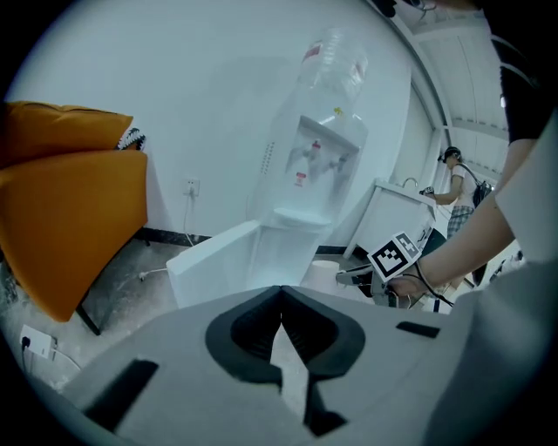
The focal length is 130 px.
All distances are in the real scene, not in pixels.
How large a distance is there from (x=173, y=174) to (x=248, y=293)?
2.484ft

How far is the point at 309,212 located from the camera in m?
0.475

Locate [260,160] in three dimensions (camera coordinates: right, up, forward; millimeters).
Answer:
(-99, 332, 663)

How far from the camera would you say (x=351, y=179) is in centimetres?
43.7

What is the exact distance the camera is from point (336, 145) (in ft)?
1.221

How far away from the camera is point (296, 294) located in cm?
9.0

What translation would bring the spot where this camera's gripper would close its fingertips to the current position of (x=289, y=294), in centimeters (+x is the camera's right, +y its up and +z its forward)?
(0.0, -0.2, -1.8)

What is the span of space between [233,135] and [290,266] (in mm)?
702

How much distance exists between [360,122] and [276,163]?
0.338 m

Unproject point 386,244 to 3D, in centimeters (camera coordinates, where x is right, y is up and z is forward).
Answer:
(20.5, -4.2, 20.8)

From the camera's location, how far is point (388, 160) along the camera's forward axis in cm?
94.7

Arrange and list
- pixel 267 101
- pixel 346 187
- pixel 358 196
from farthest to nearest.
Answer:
pixel 358 196 → pixel 267 101 → pixel 346 187

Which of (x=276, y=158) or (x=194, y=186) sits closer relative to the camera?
(x=276, y=158)

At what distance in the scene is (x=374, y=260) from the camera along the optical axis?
0.221 meters

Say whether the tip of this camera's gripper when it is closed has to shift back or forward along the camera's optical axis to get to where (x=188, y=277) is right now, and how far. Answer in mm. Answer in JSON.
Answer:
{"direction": "forward", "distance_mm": 84}

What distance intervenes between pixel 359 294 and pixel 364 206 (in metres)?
0.749

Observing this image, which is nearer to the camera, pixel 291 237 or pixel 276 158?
pixel 276 158

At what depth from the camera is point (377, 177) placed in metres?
0.984

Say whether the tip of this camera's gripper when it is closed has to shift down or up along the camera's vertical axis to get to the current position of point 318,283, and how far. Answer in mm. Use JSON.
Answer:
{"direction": "down", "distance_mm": 116}

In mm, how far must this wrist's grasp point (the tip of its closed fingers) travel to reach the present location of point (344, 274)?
256

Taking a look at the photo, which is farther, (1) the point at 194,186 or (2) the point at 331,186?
(1) the point at 194,186

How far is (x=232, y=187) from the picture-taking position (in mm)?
680

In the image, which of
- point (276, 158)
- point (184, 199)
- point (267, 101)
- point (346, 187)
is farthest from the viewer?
point (184, 199)

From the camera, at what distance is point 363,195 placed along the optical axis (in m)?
1.012

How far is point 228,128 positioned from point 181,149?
0.257m

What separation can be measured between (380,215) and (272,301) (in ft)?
4.070

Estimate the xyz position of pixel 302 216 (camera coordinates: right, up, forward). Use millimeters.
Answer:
(80, 20, 431)
